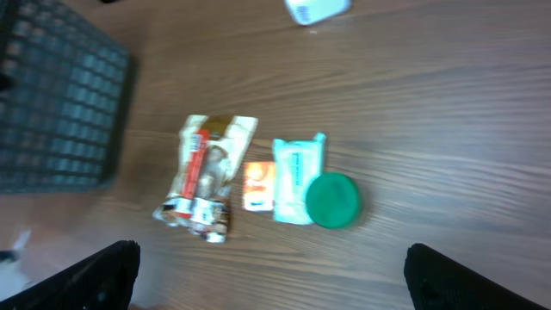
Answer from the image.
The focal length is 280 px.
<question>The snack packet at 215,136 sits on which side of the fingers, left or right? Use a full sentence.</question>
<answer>In the photo, the snack packet at 215,136 is found to the left of the gripper.</answer>
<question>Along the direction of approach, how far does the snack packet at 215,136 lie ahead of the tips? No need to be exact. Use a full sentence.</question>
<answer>The approach-axis offset between the TCP and the snack packet at 215,136 is 40 centimetres.</answer>
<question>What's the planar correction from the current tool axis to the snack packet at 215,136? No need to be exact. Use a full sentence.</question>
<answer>To center the snack packet at 215,136 on the tool axis, the gripper moves 11 centimetres left and 11 centimetres down.</answer>
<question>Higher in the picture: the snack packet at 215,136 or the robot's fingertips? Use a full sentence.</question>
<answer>The snack packet at 215,136 is higher in the picture.</answer>
